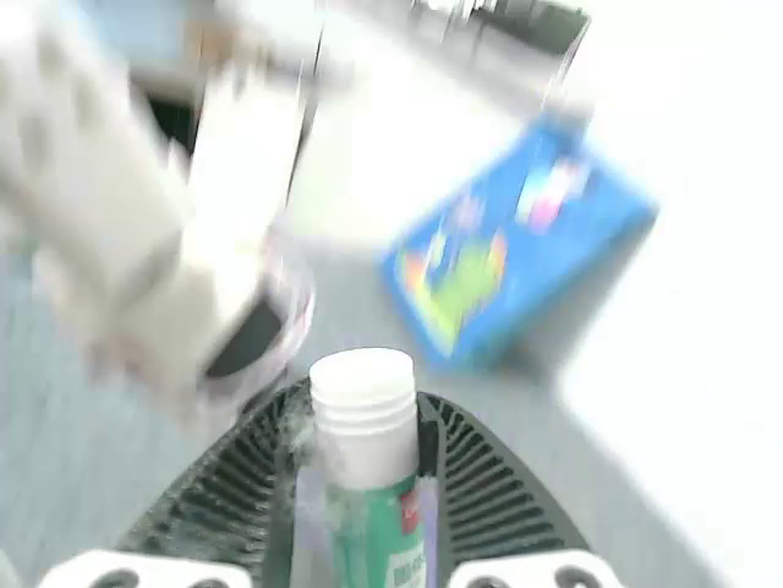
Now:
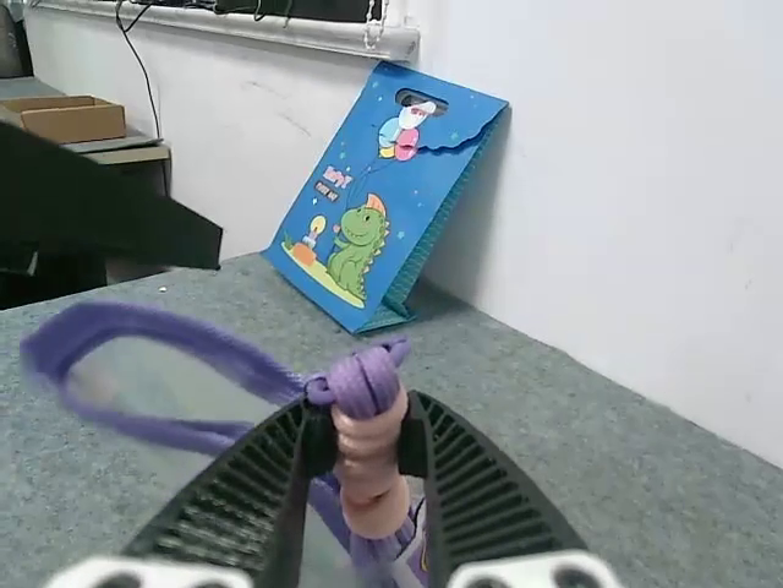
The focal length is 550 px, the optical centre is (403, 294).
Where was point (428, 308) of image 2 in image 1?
[508, 358]
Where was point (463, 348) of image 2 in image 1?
[530, 410]
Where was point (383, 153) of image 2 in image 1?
[521, 207]
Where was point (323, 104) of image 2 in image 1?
[477, 135]
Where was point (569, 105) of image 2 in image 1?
[718, 232]
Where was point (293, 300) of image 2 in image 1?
[391, 306]
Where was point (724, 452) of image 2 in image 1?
out of view
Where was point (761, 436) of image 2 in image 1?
out of view
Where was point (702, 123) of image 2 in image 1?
out of view
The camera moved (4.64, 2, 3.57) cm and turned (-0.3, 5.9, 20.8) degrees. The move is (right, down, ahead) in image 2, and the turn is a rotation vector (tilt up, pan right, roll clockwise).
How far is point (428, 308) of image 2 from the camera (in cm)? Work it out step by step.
Same point in image 1: (508, 358)
Lens distortion: small
With the camera's turn undone = (508, 358) rotated by (0.3, -5.9, -20.8) degrees = (466, 323)
Disparity in x = 466 - 428 = 38 px
Pixels from centre = 466 - 403 = 63 px
Depth = (focal length * move right - pixels from centre * move ahead) / disparity = (550 * 4.64 - 63 * 3.57) / 38 = (2552 - 224.91) / 38 = 2327.09 / 38 = 61.2 cm
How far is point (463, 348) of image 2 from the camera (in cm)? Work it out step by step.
Same point in image 1: (530, 410)
Lens distortion: small
With the camera's turn undone = (530, 410) rotated by (0.3, -5.9, -20.8) degrees = (504, 363)
Disparity in x = 504 - 463 = 41 px
Pixels from centre = 504 - 403 = 101 px
Depth = (focal length * move right - pixels from centre * move ahead) / disparity = (550 * 4.64 - 101 * 3.57) / 41 = (2552 - 360.57) / 41 = 2191.43 / 41 = 53.4 cm
